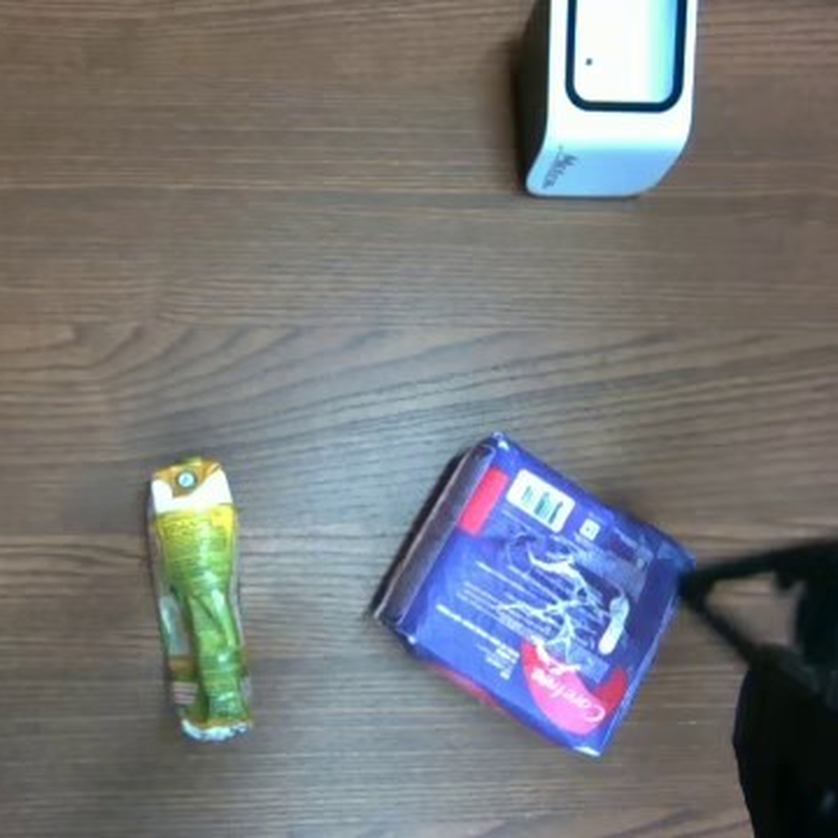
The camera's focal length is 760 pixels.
Query: Would the horizontal pixel coordinate of the centre be smaller than that of the slim green-yellow packet near (192, 508)?
Result: no
Query: If the purple packet near (527, 594) were turned to face away from the slim green-yellow packet near (192, 508), which way would it face in the image, right or left?
Result: right
